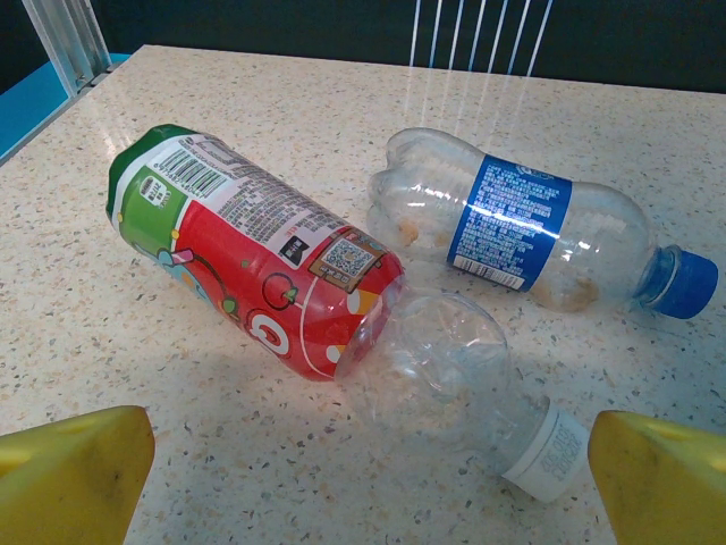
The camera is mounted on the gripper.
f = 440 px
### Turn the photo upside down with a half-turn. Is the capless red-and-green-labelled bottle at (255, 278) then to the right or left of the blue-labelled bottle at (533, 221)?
Right.

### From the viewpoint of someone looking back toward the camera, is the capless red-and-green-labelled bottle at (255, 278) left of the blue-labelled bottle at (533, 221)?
No.

